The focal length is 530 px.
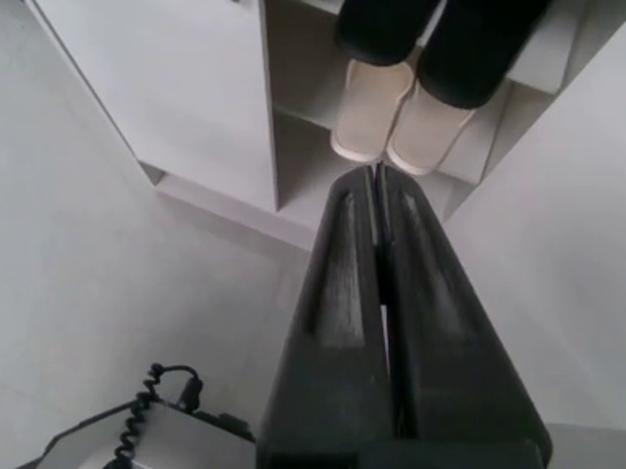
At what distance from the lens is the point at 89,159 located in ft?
3.655

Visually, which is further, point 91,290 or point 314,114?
point 91,290

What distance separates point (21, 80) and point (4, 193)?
0.263 m

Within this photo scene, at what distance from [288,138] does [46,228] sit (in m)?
0.529

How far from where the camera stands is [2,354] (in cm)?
103.4

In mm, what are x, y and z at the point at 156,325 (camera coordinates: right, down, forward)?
(-303, 175, 1039)

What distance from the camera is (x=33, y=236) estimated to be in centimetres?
107.5

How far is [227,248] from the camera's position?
41.69 inches

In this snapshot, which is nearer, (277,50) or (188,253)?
(277,50)

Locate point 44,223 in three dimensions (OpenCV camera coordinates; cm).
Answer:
(-54.0, -2.3, 108.0)

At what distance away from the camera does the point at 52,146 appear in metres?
1.122

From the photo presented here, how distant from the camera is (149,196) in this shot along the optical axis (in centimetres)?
108.4

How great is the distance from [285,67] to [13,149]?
699 mm

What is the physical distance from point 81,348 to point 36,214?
0.948ft

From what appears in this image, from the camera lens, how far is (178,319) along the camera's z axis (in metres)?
1.041

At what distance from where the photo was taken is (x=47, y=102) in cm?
114.7
